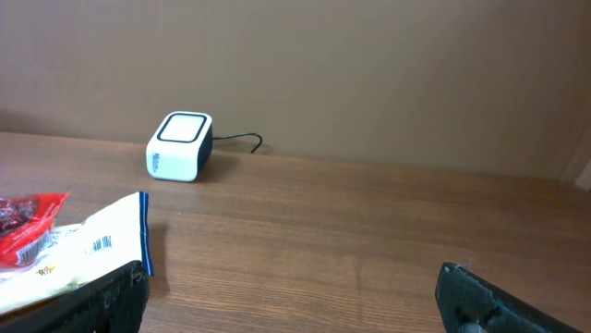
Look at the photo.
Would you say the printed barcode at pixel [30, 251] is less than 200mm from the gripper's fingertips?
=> Nope
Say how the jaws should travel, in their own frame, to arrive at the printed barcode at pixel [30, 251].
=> Left by 249mm, then down by 118mm, then forward by 148mm
